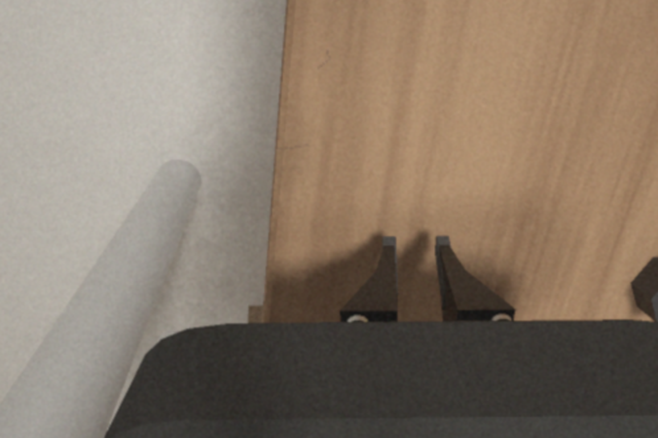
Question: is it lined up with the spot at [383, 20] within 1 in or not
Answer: No.

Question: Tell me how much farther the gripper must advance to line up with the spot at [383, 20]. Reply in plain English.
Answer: The remaining forward travel before the fingers are even with the spot at [383, 20] is 2.4 cm.

